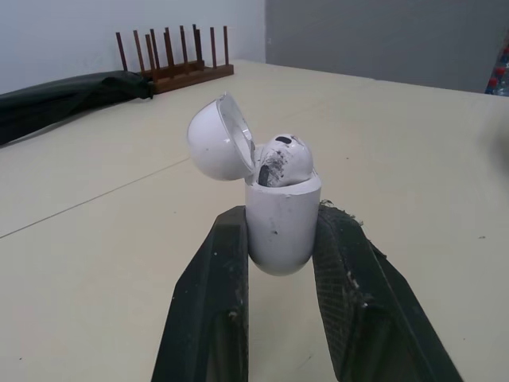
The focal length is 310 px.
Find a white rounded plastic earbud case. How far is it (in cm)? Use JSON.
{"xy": [281, 204], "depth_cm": 7.7}
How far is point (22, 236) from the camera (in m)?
0.23
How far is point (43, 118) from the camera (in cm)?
41.8
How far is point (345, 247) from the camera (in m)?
0.07
